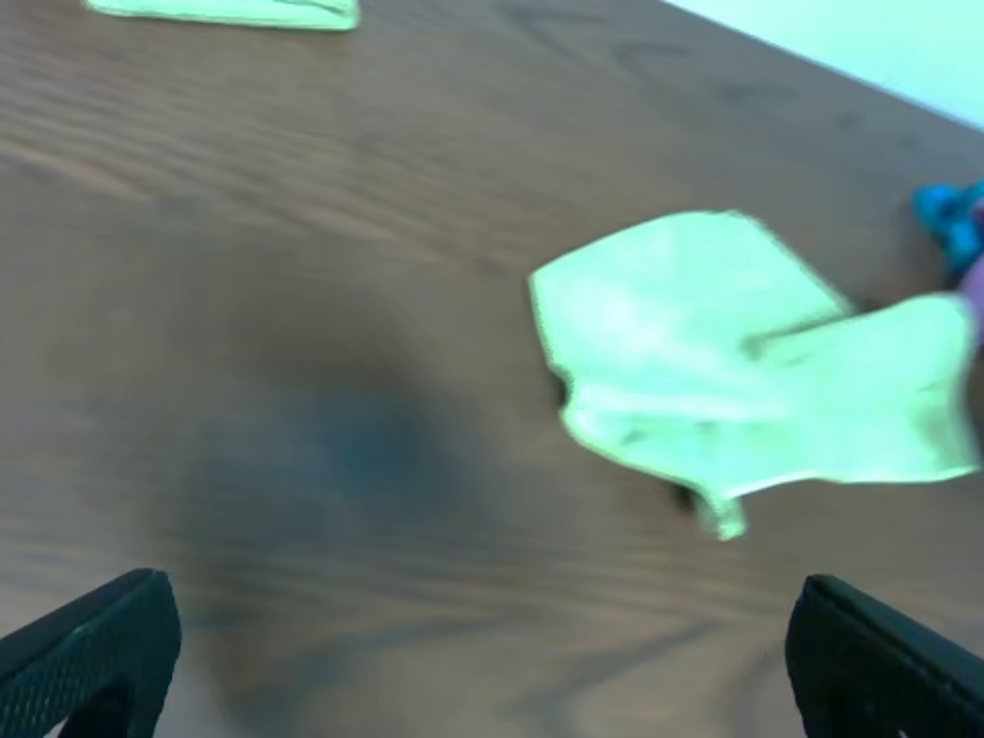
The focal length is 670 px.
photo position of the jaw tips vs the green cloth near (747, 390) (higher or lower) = lower
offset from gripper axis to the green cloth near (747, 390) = 15.2 centimetres to the right, then 10.2 centimetres down
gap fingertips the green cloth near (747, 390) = 31.8 centimetres
